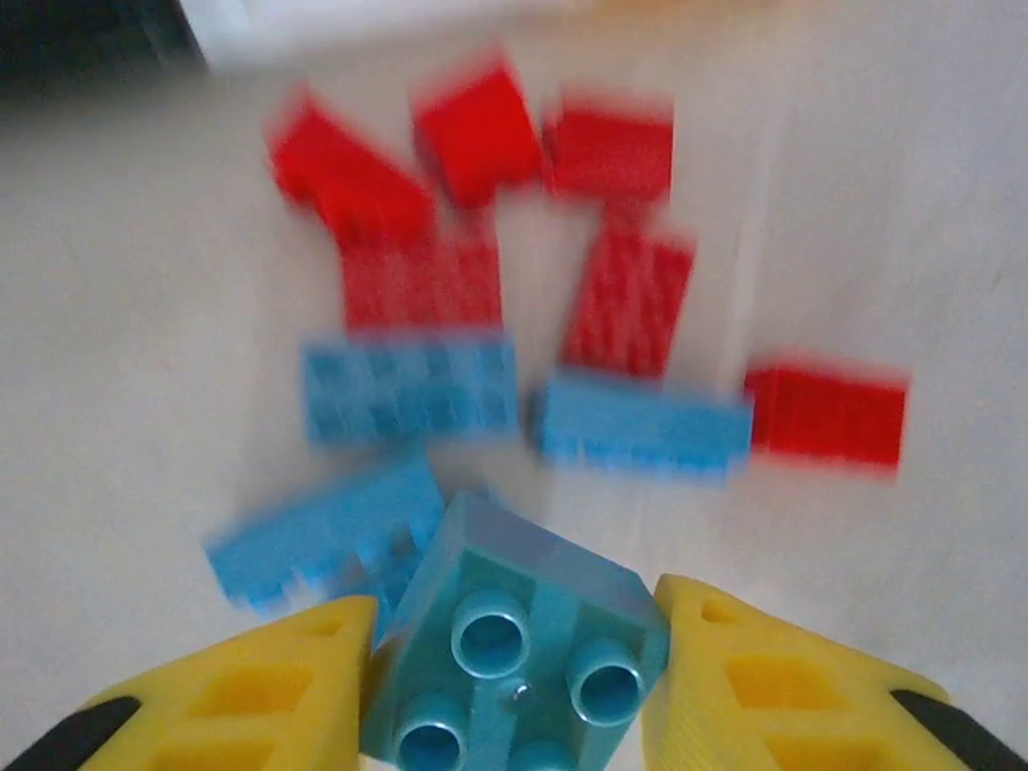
<question>Would moving the studs-up blue brick near (391,389) rightward in the camera view bring it horizontally closer to the red lego near (636,273)?
1. yes
2. no</question>
<answer>1.</answer>
<question>Sweeping a ruler's edge bottom-to-top across the picture, which object does it meet first, the red lego near (636,273) or the studded blue lego near (604,421)?
1. the studded blue lego
2. the red lego</question>
<answer>1.</answer>
<question>From this camera angle, which side of the red lego near (636,273) should you search to find the studs-up blue brick near (391,389): right or left?
1. right
2. left</question>
<answer>2.</answer>
